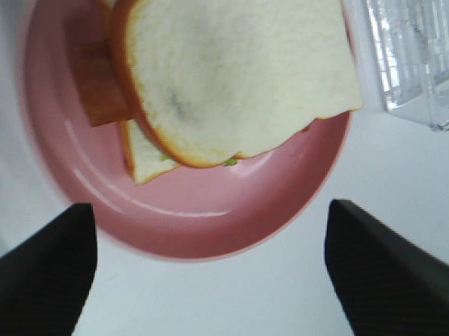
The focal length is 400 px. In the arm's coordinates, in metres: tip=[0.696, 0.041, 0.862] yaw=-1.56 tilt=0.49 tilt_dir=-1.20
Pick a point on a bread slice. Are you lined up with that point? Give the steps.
Bread slice: at (232, 56)
Where the gripper would land: (109, 140)
Offset right in the picture ≈ 0.048 m
Offset up in the picture ≈ 0.050 m
Picture right, in the arm's axes = (cos(yaw), sin(yaw)) = (cos(-1.56), sin(-1.56)) = (0.011, -1.000)
Picture up, in the arm's axes = (-sin(yaw), cos(yaw)) = (1.000, 0.011)
Move = offset right × picture right + offset up × picture up = 0.048 × (0.011, -1.000) + 0.050 × (1.000, 0.011) = (0.051, -0.047) m
New position = tip + move = (0.696, 0.041) + (0.051, -0.047) = (0.747, -0.006) m
Length of the move = √(0.051² + (-0.047)²) = 0.069 m
Lined up (within 0.02 m)? 0.069 ≥ 0.02, so no
